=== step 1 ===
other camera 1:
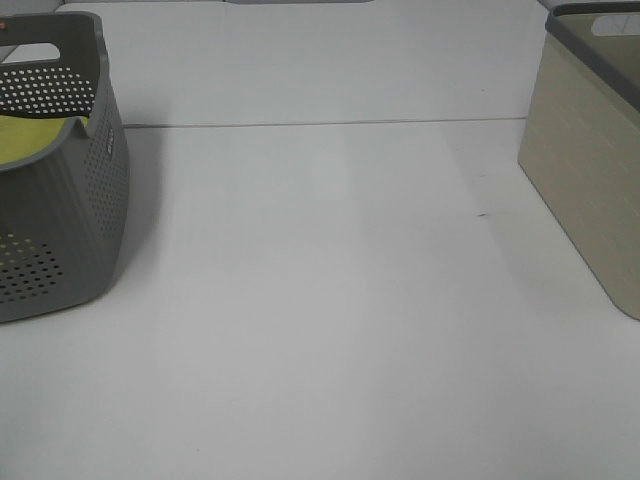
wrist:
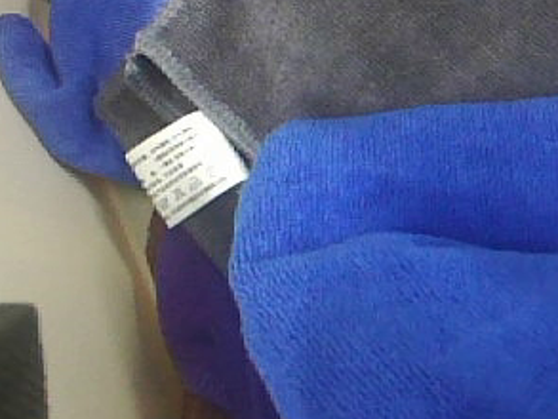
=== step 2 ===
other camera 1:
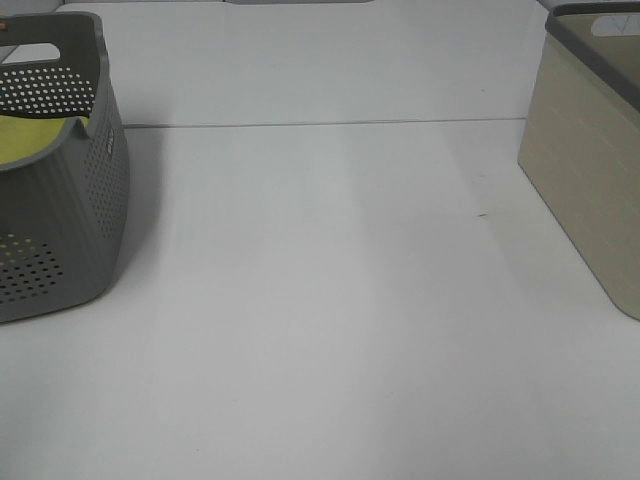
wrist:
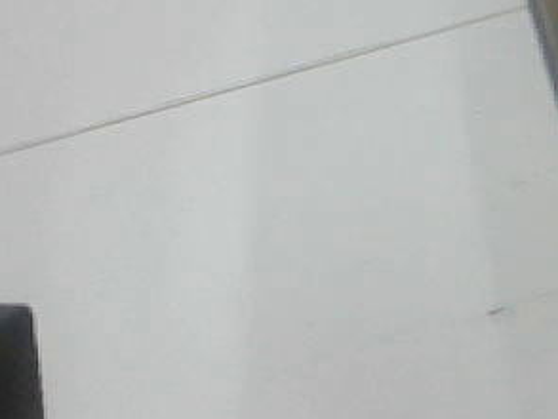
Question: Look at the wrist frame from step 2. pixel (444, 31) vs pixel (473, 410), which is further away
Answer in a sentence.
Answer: My answer is pixel (444, 31).

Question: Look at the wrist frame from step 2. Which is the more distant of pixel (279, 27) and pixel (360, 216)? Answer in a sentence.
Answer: Pixel (279, 27) is the more distant one.

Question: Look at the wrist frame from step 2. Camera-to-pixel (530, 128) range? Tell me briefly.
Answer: Close to 57.0 centimeters.

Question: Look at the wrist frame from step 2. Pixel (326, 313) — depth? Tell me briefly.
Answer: Estimated at 55.9 centimeters.

